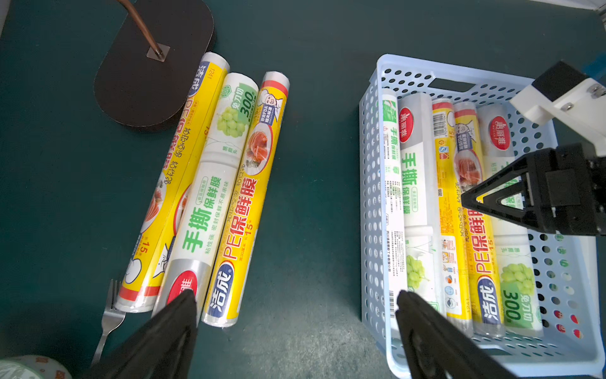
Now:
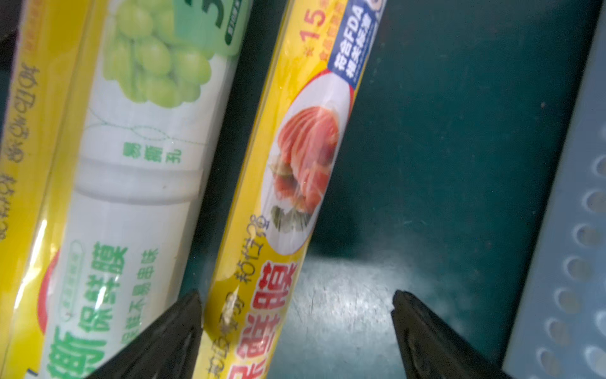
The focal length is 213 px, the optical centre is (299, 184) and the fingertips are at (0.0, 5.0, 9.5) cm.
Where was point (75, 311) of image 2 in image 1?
[203, 200]
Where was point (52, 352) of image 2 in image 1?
[191, 217]
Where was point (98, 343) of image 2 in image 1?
[209, 213]
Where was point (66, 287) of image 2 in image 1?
[199, 192]
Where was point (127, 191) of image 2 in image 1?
[222, 160]
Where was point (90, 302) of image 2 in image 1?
[208, 197]
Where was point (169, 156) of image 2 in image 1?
[233, 151]
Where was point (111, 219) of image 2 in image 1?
[218, 168]
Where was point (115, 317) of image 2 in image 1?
[215, 203]
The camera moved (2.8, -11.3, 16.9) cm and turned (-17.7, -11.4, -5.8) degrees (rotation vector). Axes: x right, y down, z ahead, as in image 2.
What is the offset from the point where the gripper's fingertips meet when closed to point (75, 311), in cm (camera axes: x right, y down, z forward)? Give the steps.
In image 1: (203, 200)
Lens distortion: small
Without the rotation = (203, 200) rotated by (17.7, 11.4, 5.8) degrees = (251, 127)
Disparity in y = 127 - 311 = -184 px
Pixels from centre = 127 - 184 = -57 px
Depth = (focal length * move down - pixels from centre * move ahead) / disparity = (213 * (-11.3) - (-57) * 16.9) / (-184) = (-2406.9 - (-963.3)) / (-184) = -1443.6 / (-184) = 7.8 cm
Right of the camera ~ -8.2 cm
Down from the camera ~ 4.4 cm
From the fingertips = (right, down, depth) - fingertips = (-8.2, 4.4, 7.8) - (0.0, 5.0, 9.5) = (-8.2, -0.6, -1.7) cm
Would closing now pinch that exact spot? no
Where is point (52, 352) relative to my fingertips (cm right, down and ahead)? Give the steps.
In image 1: (191, 217)
Lens distortion: small
Without the rotation = (191, 217) rotated by (17.7, 11.4, 5.8) degrees = (240, 142)
Disparity in y = 142 - 352 = -210 px
Pixels from centre = 142 - 184 = -42 px
Depth = (focal length * move down - pixels from centre * move ahead) / disparity = (213 * (-11.3) - (-42) * 16.9) / (-210) = (-2406.9 - (-709.8)) / (-210) = -1697.1 / (-210) = 8.1 cm
Right of the camera ~ -9.4 cm
Down from the camera ~ 6.0 cm
From the fingertips = (right, down, depth) - fingertips = (-9.4, 6.0, 8.1) - (0.0, 5.0, 9.5) = (-9.4, 1.0, -1.4) cm
Would closing now pinch that exact spot? no
